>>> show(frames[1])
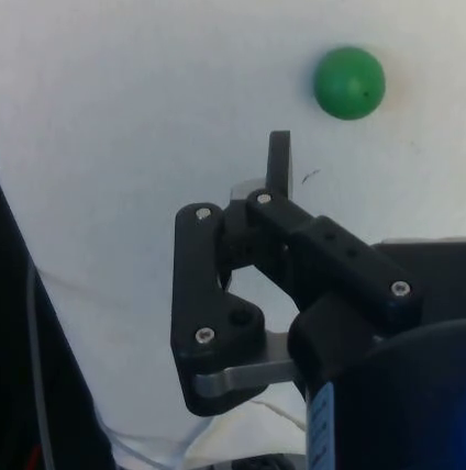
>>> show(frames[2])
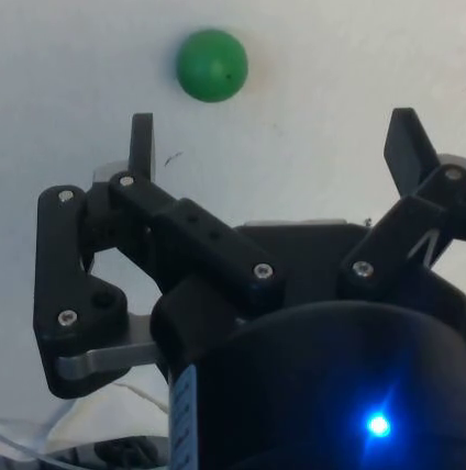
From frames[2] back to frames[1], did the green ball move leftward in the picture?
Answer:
No
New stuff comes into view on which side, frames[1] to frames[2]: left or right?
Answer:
Right
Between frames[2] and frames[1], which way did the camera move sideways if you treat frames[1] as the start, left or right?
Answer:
Right
